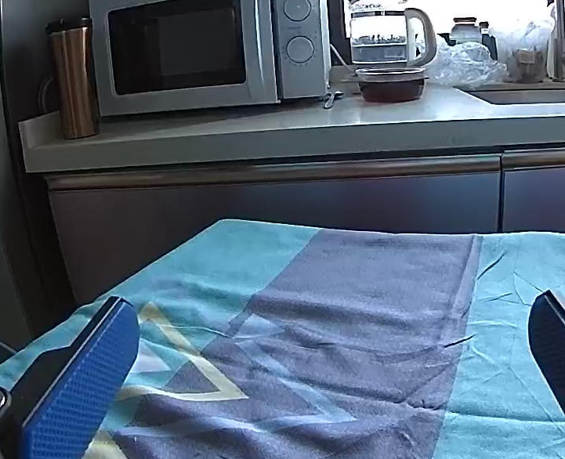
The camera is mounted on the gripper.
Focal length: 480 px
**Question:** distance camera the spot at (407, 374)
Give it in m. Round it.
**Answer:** It's 0.28 meters away.

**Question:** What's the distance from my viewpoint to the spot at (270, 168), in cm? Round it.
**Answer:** It's about 68 centimeters away.

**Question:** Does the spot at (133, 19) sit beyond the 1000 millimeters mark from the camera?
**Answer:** nope

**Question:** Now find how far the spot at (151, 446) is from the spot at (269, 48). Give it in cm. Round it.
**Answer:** About 68 centimeters apart.

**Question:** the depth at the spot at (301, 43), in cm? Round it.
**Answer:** Approximately 80 centimeters.

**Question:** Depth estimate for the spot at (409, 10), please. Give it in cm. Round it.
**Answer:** That's 94 centimeters.

